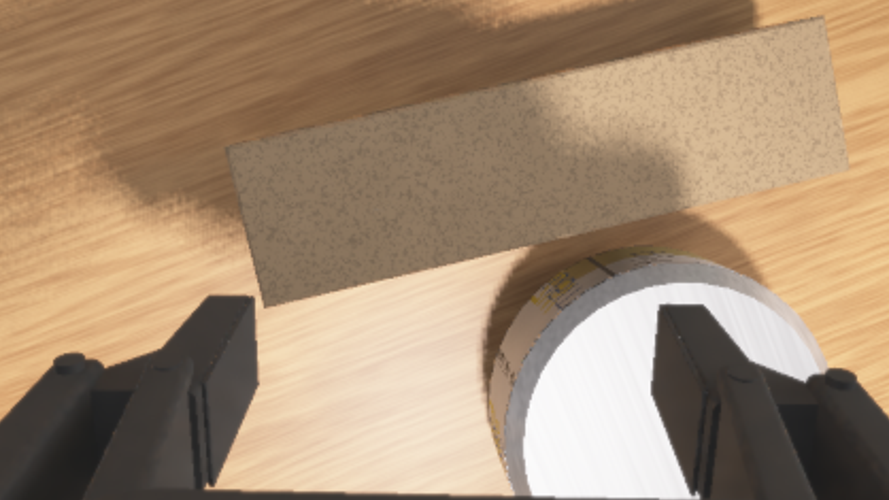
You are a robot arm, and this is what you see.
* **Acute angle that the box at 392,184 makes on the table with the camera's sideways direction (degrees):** 12
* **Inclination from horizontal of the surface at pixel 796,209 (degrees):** 0
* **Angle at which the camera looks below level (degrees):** 79
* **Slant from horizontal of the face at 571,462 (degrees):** 0
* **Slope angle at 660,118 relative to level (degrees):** 0
